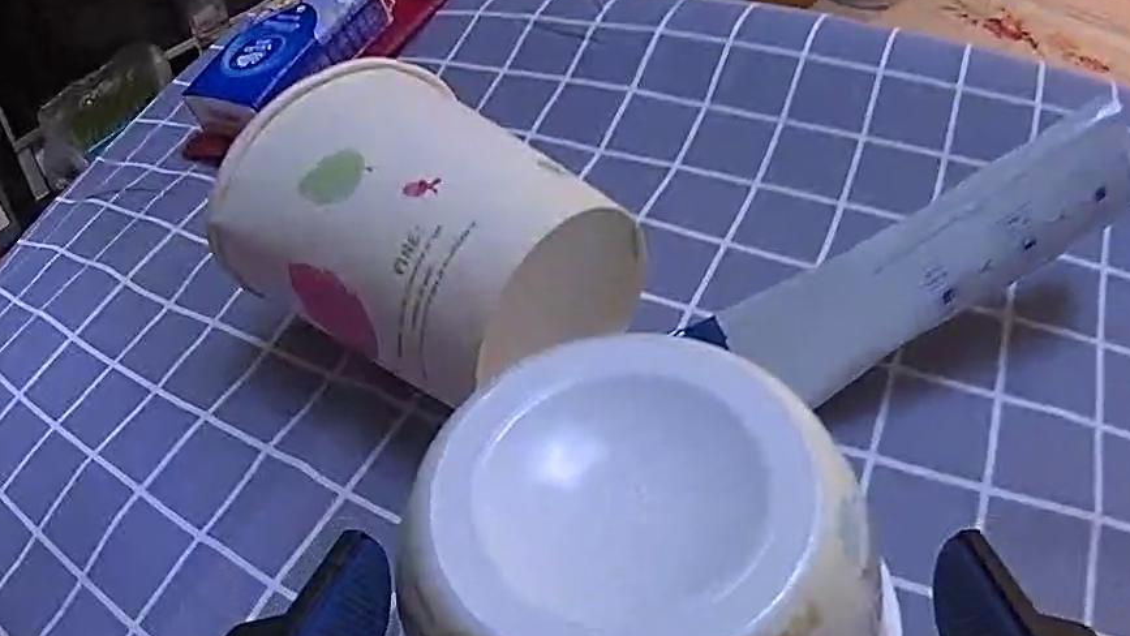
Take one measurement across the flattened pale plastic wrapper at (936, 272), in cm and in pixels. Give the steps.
True span ≈ 2.5 cm
Endpoints: (905, 217), (959, 312)
Apparent span = √((959 − 905)² + (312 − 217)²) = 109 px
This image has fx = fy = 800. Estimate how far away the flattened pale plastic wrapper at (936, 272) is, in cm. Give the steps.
Depth = focal length × true span ÷ apparent span = 800 × 2.5 ÷ 109 = 18.3 cm
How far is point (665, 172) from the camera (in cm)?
25.4
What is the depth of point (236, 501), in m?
0.176
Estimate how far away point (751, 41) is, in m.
0.280
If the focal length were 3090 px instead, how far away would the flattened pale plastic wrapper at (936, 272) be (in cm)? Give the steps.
Depth = focal length × true span ÷ apparent span = 3090 × 2.5 ÷ 109 = 70.9 cm
